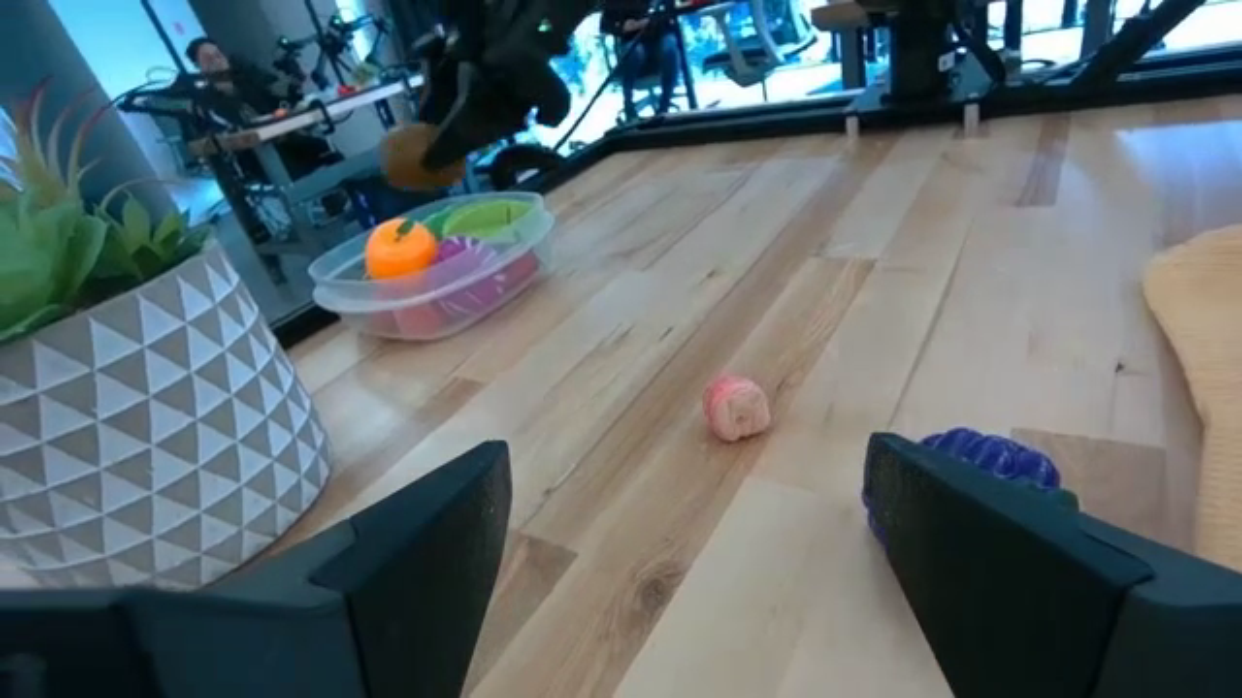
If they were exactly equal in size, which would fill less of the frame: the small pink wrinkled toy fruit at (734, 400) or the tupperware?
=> The tupperware.
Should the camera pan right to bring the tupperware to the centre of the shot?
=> No.
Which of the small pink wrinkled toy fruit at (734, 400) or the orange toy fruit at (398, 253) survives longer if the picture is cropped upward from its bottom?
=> The orange toy fruit.
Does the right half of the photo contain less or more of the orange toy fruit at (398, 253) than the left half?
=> Less.
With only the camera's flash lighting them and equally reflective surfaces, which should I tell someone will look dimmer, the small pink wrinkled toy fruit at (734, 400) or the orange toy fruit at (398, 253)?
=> The orange toy fruit.
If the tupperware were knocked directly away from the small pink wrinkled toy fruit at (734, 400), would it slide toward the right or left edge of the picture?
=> Left.
